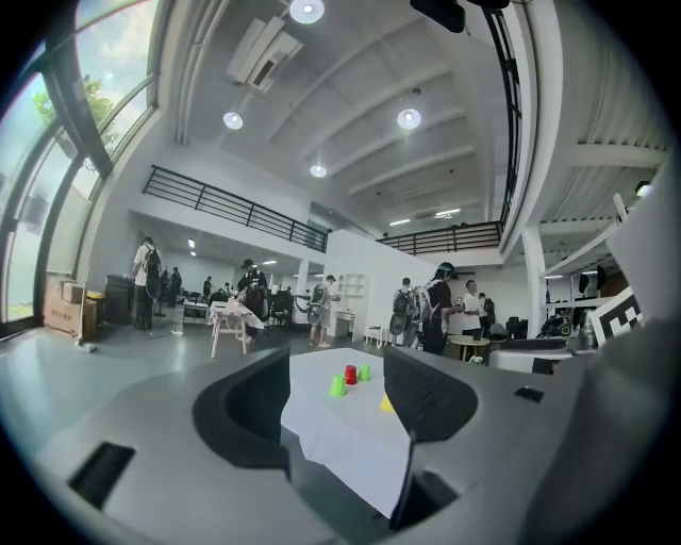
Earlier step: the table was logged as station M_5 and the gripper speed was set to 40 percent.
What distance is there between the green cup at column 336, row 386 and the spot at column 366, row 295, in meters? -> Approximately 5.07 m.
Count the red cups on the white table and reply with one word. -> One
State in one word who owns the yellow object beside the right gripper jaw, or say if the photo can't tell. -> Unknown
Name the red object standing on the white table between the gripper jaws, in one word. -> Cup
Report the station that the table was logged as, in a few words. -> Station M_5
